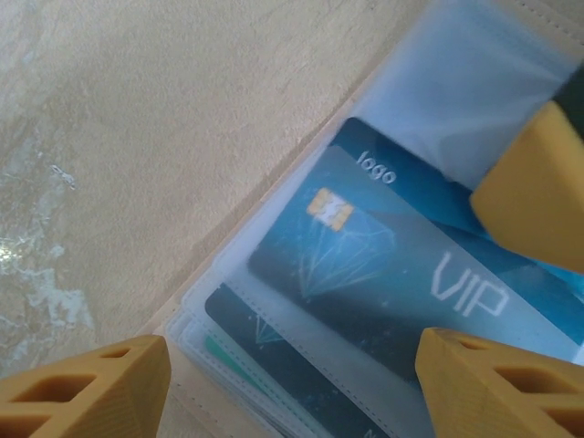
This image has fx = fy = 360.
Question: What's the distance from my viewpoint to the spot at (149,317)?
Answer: 113 mm

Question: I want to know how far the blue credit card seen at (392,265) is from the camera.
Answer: 107 mm

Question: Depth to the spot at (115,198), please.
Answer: 118 mm

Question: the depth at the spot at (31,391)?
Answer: 66 mm

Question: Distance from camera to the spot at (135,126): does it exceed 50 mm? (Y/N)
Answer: Y

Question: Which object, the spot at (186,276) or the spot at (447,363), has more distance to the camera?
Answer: the spot at (186,276)

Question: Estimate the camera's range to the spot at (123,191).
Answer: 118 mm

